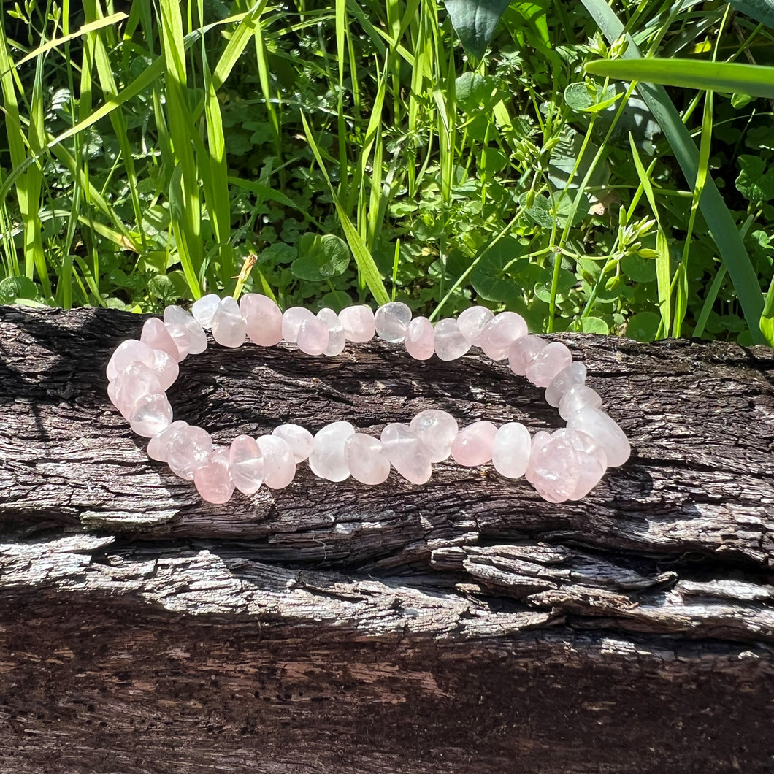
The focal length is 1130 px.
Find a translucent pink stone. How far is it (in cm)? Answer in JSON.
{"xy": [553, 468], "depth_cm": 16.0}
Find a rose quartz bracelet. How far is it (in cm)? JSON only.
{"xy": [339, 440], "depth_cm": 16.6}
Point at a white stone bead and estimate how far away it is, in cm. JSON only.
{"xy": [603, 434], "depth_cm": 16.4}
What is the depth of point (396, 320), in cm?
19.0
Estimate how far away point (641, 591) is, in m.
0.15
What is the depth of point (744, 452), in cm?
16.5
